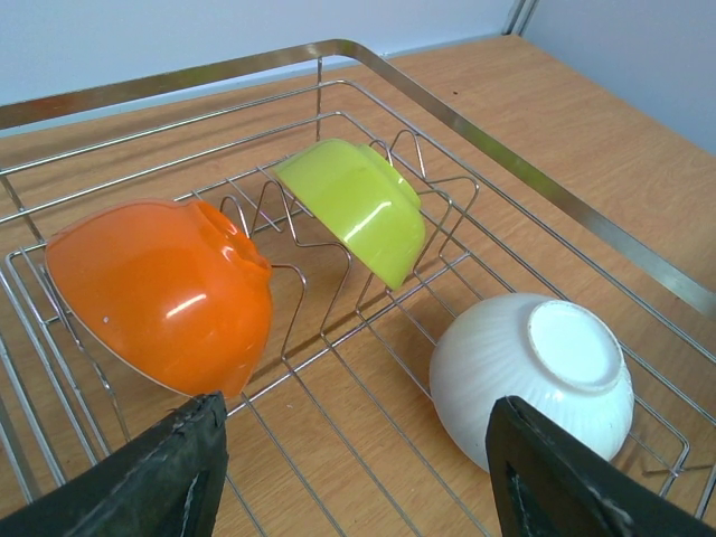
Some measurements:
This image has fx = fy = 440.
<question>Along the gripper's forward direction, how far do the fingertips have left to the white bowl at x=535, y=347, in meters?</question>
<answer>about 0.114m</answer>
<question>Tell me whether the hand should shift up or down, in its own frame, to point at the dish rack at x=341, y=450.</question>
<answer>down</answer>
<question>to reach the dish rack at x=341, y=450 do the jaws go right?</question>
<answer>no</answer>
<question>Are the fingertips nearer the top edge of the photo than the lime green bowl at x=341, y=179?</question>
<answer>no</answer>
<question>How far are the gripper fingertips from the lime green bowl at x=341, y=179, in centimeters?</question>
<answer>about 17.2cm</answer>
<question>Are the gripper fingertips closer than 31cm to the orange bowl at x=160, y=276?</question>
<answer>yes</answer>
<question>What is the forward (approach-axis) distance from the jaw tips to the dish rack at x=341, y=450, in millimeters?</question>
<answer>about 118mm</answer>
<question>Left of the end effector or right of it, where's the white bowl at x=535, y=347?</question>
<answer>right</answer>
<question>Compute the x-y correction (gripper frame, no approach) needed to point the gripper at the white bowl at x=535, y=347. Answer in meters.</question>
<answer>0.091m to the right, 0.064m down</answer>
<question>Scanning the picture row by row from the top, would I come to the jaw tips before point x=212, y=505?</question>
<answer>yes</answer>
